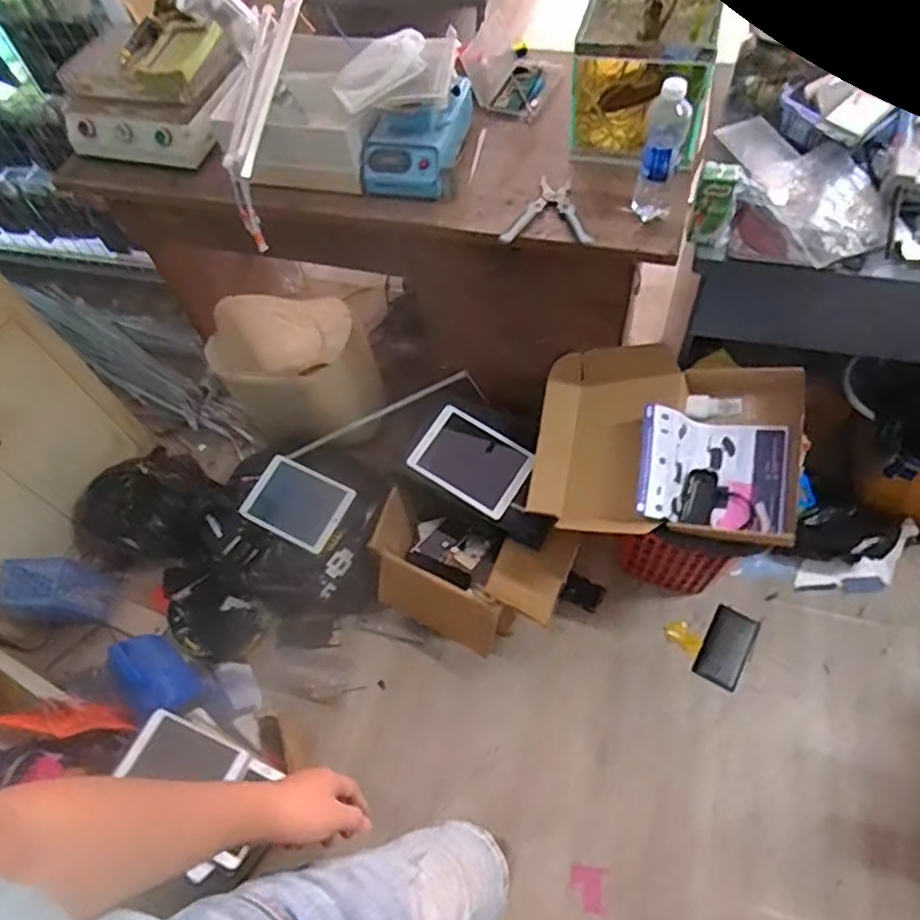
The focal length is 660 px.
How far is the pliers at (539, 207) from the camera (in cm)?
107.1
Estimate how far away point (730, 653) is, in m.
1.417
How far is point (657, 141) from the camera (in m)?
0.949
